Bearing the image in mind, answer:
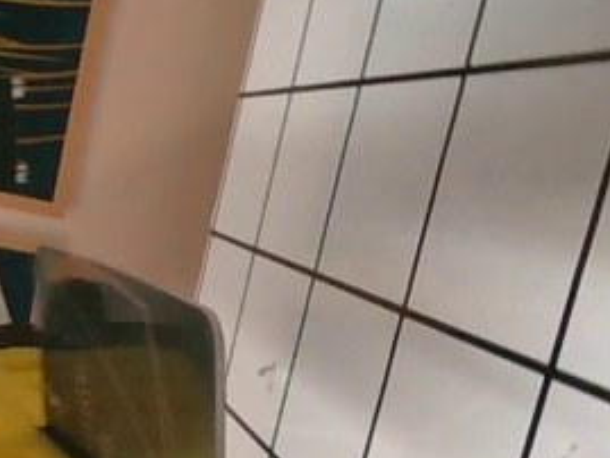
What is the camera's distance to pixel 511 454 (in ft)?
0.99

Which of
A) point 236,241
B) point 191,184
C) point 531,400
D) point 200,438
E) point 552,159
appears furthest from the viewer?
point 191,184

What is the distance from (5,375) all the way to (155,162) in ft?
1.94

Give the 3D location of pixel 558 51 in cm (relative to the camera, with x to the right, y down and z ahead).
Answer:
(8.5, -5.9, 33.0)

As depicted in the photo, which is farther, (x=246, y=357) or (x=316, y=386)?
(x=246, y=357)

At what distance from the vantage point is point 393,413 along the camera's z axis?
0.38 meters

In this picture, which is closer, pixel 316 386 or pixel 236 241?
pixel 316 386

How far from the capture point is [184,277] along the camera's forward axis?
2.317 feet

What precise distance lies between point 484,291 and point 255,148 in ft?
0.99

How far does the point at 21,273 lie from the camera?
27.38 inches

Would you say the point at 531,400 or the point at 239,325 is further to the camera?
the point at 239,325

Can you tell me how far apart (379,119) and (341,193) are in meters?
0.04

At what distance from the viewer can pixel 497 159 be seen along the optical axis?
1.145 ft

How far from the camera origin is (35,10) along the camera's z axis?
2.243 feet

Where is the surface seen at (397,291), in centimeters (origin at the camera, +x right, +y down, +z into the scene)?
(3.9, 2.7, 39.6)

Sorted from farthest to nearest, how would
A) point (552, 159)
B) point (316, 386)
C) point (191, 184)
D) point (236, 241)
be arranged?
point (191, 184), point (236, 241), point (316, 386), point (552, 159)

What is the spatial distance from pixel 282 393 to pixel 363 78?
170mm

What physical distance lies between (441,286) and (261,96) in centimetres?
29.0

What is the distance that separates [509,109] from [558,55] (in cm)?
2.8

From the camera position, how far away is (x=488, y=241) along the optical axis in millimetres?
343

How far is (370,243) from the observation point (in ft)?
1.41

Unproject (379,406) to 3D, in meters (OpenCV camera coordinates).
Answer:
(0.032, 0.076, 0.386)

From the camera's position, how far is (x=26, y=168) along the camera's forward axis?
690mm
